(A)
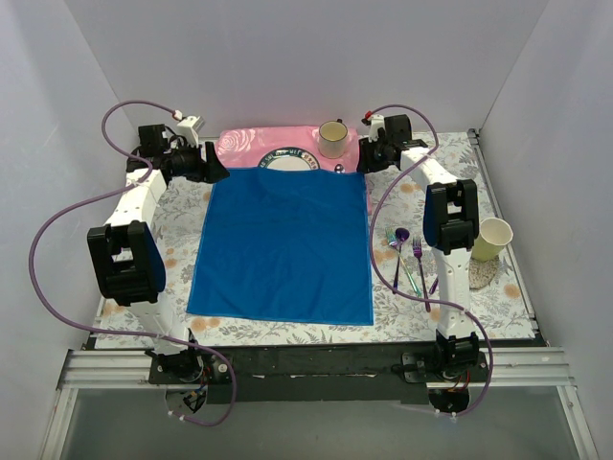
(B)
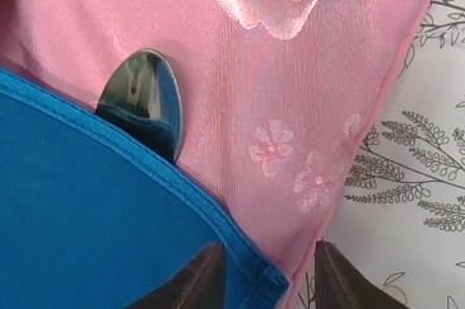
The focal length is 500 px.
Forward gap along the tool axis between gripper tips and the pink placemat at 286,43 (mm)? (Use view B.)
I'd say 62 millimetres.

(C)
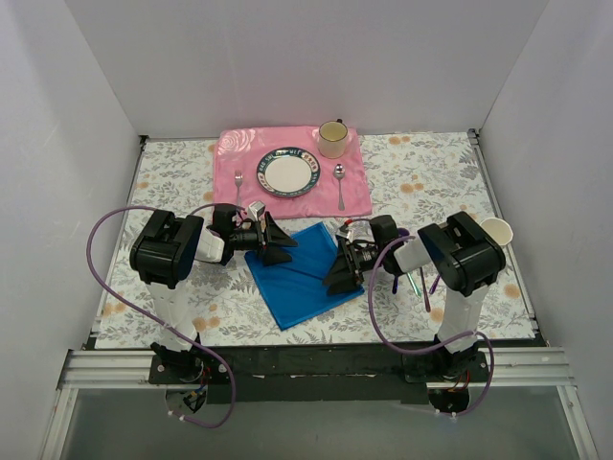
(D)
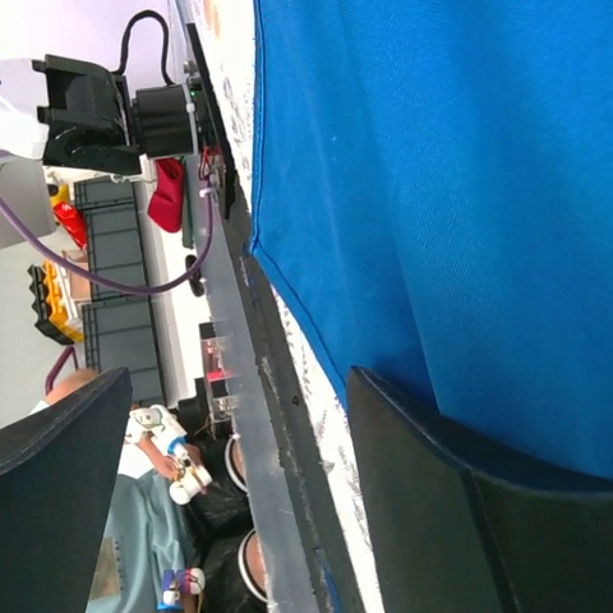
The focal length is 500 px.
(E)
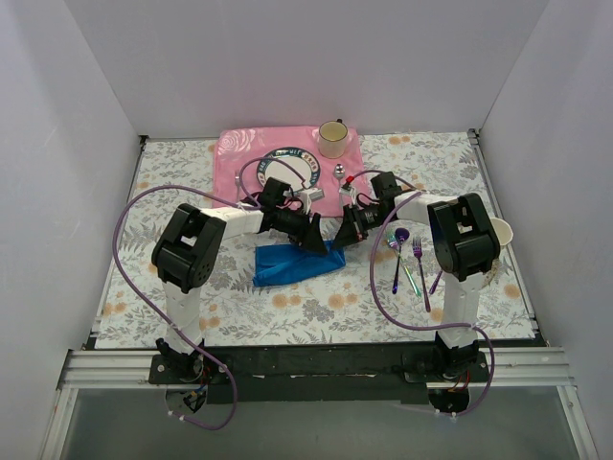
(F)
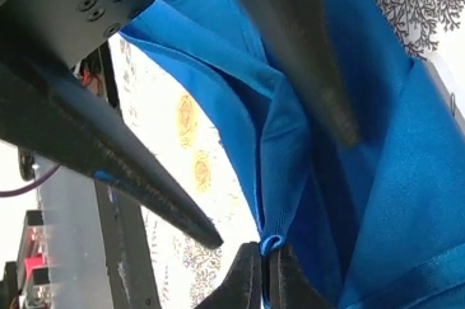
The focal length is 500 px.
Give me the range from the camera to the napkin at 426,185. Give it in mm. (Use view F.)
Estimated at 142 millimetres.

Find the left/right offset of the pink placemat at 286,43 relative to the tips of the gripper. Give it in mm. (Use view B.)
5 millimetres right.

